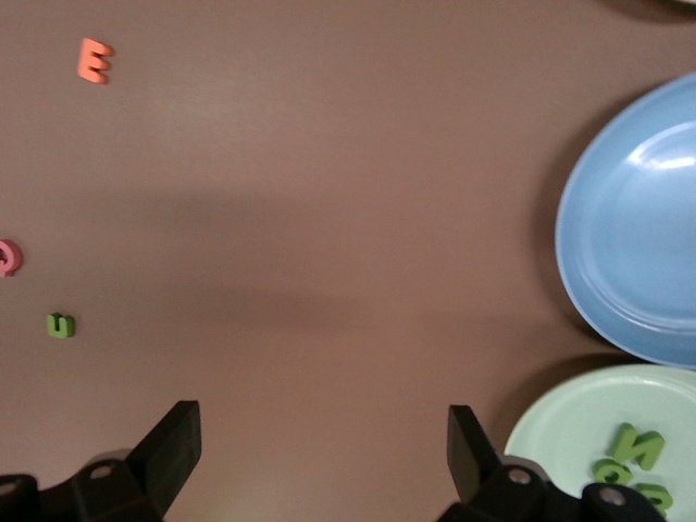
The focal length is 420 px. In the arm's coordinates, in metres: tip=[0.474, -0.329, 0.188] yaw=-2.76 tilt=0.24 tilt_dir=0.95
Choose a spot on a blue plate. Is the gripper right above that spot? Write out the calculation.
Blue plate: pixel (626, 212)
Spot straight below the gripper: (386, 290)
Gap right in the picture ≈ 0.172 m
Gap up in the picture ≈ 0.067 m
Picture right, in the arm's axes = (cos(yaw), sin(yaw)) = (cos(-2.76), sin(-2.76)) = (-0.928, -0.372)
Picture up, in the arm's axes = (-sin(yaw), cos(yaw)) = (0.372, -0.928)
Move = gap right · picture right + gap up · picture up = 0.172 · (-0.928, -0.372) + 0.067 · (0.372, -0.928) = (-0.135, -0.126) m
Target = tip + move = (0.474, -0.329) + (-0.135, -0.126) = (0.339, -0.455) m
Length of the move = √((-0.135)² + (-0.126)²) = 0.185 m
Lined up (within 0.02 m)? 0.185 ≥ 0.02, so no
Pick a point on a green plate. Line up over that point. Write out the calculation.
Green plate: pixel (567, 432)
Spot straight below the gripper: (386, 290)
Gap right in the picture ≈ 0.149 m
Gap up in the picture ≈ -0.114 m
Picture right, in the arm's axes = (cos(yaw), sin(yaw)) = (cos(-2.76), sin(-2.76)) = (-0.928, -0.372)
Picture up, in the arm's axes = (-sin(yaw), cos(yaw)) = (0.372, -0.928)
Move = gap right · picture right + gap up · picture up = 0.149 · (-0.928, -0.372) + (-0.114) · (0.372, -0.928) = (-0.181, 0.050) m
Target = tip + move = (0.474, -0.329) + (-0.181, 0.050) = (0.293, -0.279) m
Length of the move = √((-0.181)² + 0.050²) = 0.188 m
Already lined up (within 0.02 m)? 0.188 ≥ 0.02, so no
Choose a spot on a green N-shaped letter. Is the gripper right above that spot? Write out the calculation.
Green N-shaped letter: pixel (644, 448)
Spot straight below the gripper: (386, 290)
Gap right in the picture ≈ 0.205 m
Gap up in the picture ≈ -0.118 m
Picture right, in the arm's axes = (cos(yaw), sin(yaw)) = (cos(-2.76), sin(-2.76)) = (-0.928, -0.372)
Picture up, in the arm's axes = (-sin(yaw), cos(yaw)) = (0.372, -0.928)
Move = gap right · picture right + gap up · picture up = 0.205 · (-0.928, -0.372) + (-0.118) · (0.372, -0.928) = (-0.234, 0.033) m
Target = tip + move = (0.474, -0.329) + (-0.234, 0.033) = (0.240, -0.296) m
Length of the move = √((-0.234)² + 0.033²) = 0.236 m
Lined up (within 0.02 m)? 0.236 ≥ 0.02, so no
